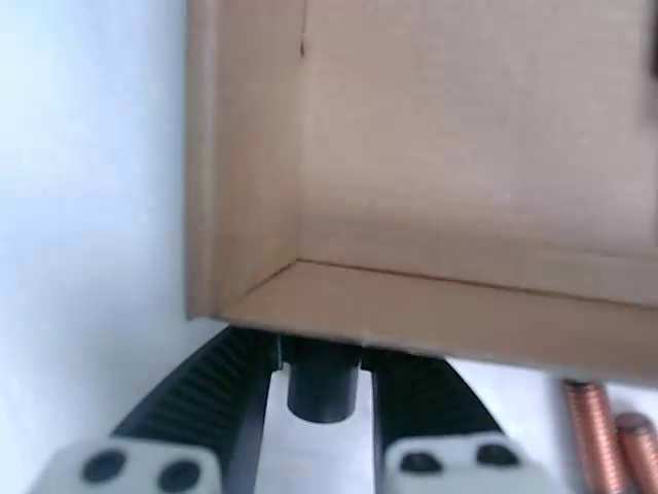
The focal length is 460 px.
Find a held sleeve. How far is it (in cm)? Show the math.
Position in the image: (321, 389)
Edge pixels: (289, 379), (356, 386)
Size in pixels = sqrt((356 - 289)**2 + (386 - 379)**2) = 67 px
True size ~ 1.7 cm
Distance from the camera = focal length * true size / size in pixels = 460 * 1.7 / 67 = 11.7 cm
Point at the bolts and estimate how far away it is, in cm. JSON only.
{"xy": [601, 433], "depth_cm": 11.3}
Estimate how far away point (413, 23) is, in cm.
10.7
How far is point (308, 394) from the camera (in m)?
0.116
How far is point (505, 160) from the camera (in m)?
0.109
